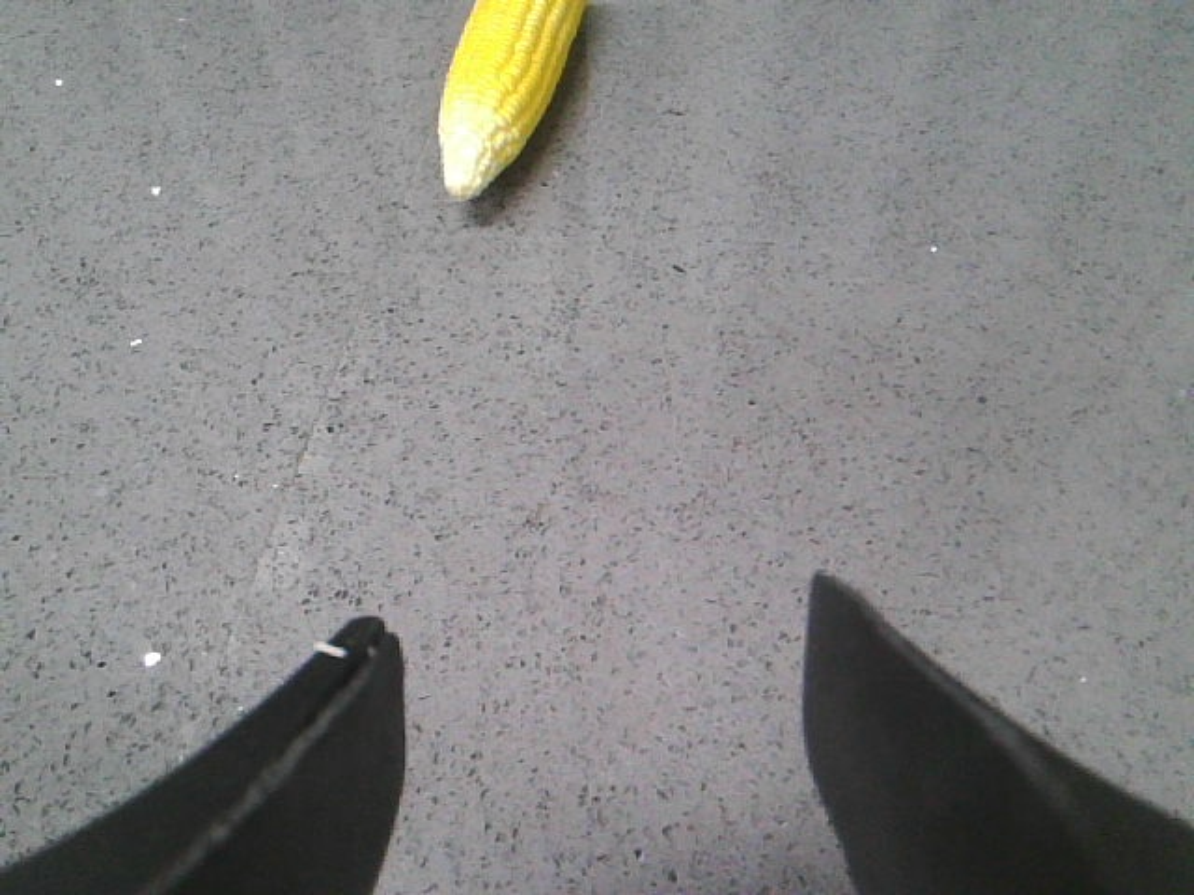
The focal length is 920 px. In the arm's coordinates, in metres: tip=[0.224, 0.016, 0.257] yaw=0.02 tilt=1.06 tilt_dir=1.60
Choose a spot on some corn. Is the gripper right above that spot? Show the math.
Corn: pixel (506, 84)
Where the gripper would land: below the image
Offset right in the image ≈ -0.041 m
Offset up in the image ≈ 0.309 m
Image right, in the arm's axes = (cos(yaw), sin(yaw)) = (cos(0.02), sin(0.02)) = (1.000, 0.020)
Image up, in the arm's axes = (-sin(yaw), cos(yaw)) = (-0.020, 1.000)
Move = offset right · image right + offset up · image up = -0.041 · (1.000, 0.020) + 0.309 · (-0.020, 1.000) = (-0.047, 0.308) m
Target = tip + move = (0.224, 0.016) + (-0.047, 0.308) = (0.177, 0.324) m
Length of the move = √((-0.047)² + 0.308²) = 0.312 m
Lined up (within 0.02 m)? 0.312 ≥ 0.02, so no
